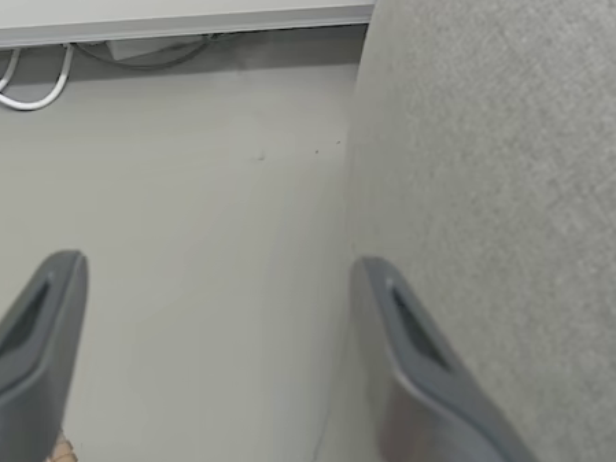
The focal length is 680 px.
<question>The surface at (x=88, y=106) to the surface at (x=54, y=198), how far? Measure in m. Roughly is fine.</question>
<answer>The direct distance between the surface at (x=88, y=106) and the surface at (x=54, y=198) works out to 0.13 meters.</answer>
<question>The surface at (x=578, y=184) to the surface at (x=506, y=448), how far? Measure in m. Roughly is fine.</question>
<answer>The direct distance between the surface at (x=578, y=184) and the surface at (x=506, y=448) works out to 0.12 meters.</answer>
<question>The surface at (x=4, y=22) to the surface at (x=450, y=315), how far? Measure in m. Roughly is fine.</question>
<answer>The direct distance between the surface at (x=4, y=22) and the surface at (x=450, y=315) works out to 0.57 meters.</answer>
